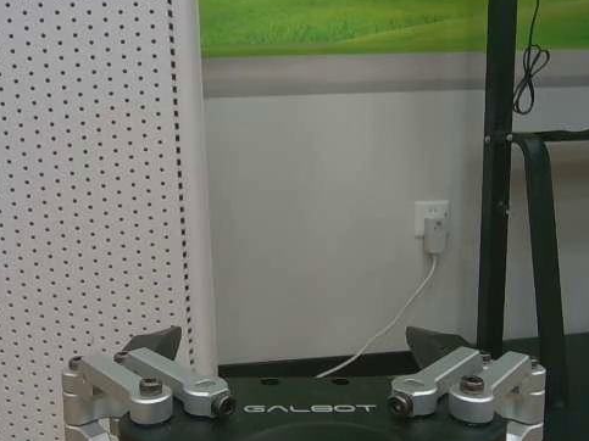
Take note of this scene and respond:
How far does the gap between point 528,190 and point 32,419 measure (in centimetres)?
88.3

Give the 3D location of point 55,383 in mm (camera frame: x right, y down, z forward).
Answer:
(-290, 198, 562)

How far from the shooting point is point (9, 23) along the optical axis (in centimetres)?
50.4

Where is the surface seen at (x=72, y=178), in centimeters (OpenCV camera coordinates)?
(-25.5, -4.8, 53.7)

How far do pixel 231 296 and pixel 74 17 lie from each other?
2.419 ft

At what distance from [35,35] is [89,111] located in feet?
0.318

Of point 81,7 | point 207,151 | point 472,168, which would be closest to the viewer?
point 81,7

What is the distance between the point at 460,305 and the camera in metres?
1.211

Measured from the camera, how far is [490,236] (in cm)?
104.5

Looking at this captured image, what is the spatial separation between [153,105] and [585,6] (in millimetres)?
1094

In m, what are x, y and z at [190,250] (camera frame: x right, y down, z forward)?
(-0.126, 0.036, 0.574)

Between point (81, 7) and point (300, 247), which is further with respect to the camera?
point (300, 247)

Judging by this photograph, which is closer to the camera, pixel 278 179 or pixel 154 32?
pixel 154 32

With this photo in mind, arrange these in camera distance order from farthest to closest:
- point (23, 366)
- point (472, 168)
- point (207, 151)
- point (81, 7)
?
point (472, 168), point (207, 151), point (23, 366), point (81, 7)

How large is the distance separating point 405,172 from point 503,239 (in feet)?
0.849

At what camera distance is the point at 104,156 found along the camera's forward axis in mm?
539

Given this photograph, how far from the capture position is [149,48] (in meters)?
0.530

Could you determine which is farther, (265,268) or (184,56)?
(265,268)

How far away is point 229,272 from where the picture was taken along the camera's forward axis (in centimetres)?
111.5

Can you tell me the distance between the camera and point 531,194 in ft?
2.975

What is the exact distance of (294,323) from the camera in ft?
3.795

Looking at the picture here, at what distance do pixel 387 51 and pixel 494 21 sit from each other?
22.3cm

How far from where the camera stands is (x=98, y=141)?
1.757ft
